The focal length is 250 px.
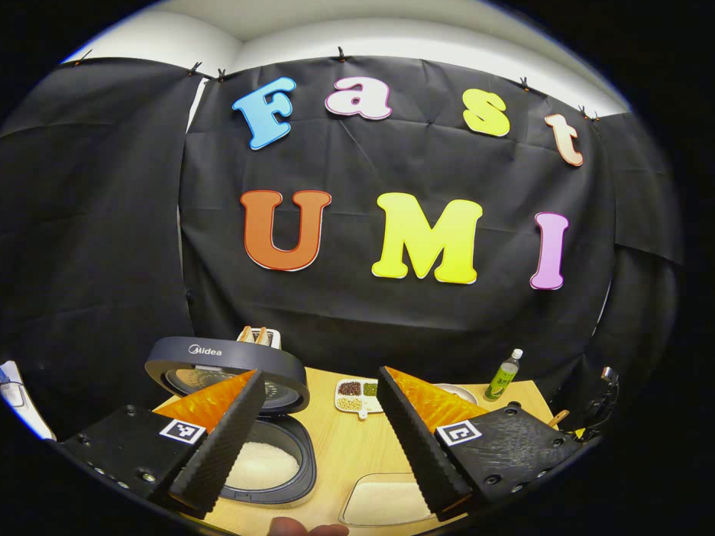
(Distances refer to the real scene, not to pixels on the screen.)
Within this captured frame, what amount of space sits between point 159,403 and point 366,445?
87.7 centimetres

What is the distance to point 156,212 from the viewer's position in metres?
0.602

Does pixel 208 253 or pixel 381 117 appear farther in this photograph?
pixel 208 253

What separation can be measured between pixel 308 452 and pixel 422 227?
0.690 meters

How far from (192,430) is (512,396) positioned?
81.7 cm

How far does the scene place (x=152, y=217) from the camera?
59.2 centimetres

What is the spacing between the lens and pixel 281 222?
0.745 meters

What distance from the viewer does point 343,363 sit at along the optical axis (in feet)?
2.549

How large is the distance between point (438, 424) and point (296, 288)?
73.2 cm

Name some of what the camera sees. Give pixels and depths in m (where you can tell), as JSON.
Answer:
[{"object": "lid", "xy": [225, 365], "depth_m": 0.192}, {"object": "rice cooker", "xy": [260, 437]}, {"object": "green bottle", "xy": [503, 375], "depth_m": 0.504}]

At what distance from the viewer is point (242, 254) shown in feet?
2.514

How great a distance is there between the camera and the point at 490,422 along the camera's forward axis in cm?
6.6

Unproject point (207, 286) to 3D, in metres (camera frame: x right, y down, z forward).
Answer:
(-0.567, 0.081, 0.797)

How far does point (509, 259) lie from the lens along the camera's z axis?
668 mm

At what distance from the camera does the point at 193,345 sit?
0.197 m

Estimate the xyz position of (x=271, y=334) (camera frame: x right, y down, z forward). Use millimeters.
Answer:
(-236, 211, 626)
